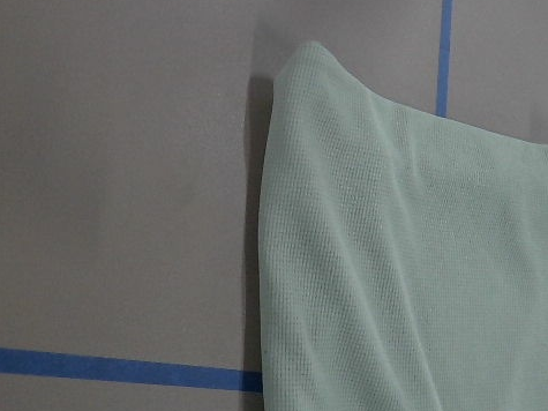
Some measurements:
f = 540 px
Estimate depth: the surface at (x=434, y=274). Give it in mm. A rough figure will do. Roughly 349 millimetres from the viewpoint.
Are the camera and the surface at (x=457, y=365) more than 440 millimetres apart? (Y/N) N
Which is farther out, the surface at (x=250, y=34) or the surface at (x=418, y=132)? I think the surface at (x=418, y=132).
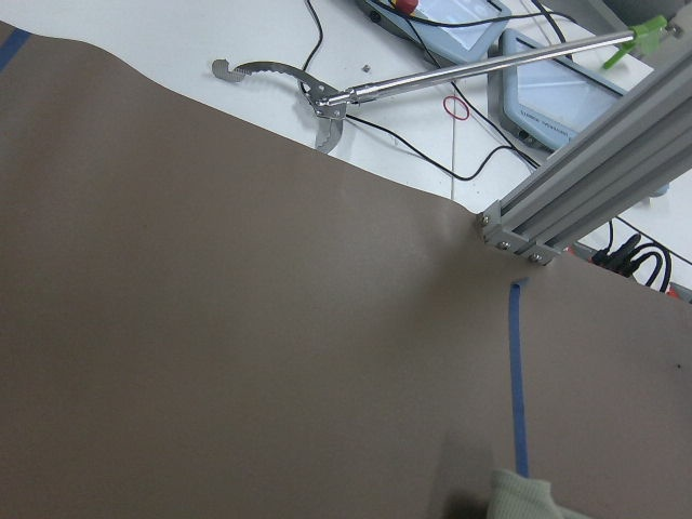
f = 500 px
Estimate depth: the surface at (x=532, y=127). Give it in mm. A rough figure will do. Roughly 693 millimetres from the viewpoint.
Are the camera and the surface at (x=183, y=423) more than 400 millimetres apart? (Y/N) N
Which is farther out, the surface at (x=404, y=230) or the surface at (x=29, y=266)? I think the surface at (x=404, y=230).
